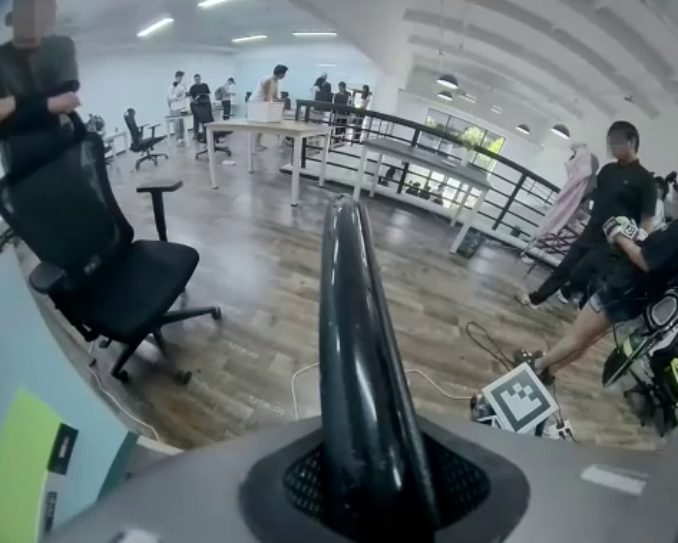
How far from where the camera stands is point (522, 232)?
2.344m

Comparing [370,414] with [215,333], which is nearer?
[370,414]

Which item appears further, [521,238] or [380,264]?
[521,238]

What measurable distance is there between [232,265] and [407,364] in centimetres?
132.3

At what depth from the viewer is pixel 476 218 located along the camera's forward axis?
253.8 cm

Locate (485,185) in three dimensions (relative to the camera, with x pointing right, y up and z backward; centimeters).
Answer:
(119.5, 77.8, -153.9)

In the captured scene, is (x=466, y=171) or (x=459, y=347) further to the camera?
(x=466, y=171)

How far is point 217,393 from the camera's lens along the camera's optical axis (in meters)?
0.855

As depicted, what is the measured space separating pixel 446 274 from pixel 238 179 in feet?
9.007

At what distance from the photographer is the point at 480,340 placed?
47.29 inches

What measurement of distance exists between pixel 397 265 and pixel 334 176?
68.65 inches

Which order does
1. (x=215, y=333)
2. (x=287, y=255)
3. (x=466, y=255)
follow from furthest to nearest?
(x=466, y=255) → (x=287, y=255) → (x=215, y=333)

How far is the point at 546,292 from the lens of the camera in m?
1.410

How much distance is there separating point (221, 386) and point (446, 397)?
1.116m

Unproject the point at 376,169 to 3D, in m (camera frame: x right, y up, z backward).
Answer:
(0.414, 1.241, -2.518)

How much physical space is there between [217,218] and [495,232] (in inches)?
126.34

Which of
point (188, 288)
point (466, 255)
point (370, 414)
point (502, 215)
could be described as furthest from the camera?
point (502, 215)

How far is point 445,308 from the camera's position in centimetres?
139.5

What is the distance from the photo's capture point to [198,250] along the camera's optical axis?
1608mm

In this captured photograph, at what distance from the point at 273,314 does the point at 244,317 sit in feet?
0.534

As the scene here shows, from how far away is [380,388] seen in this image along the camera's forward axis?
0.256ft

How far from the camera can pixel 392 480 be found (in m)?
0.057

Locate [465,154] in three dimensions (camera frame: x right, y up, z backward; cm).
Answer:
(126.7, 130.1, -194.3)
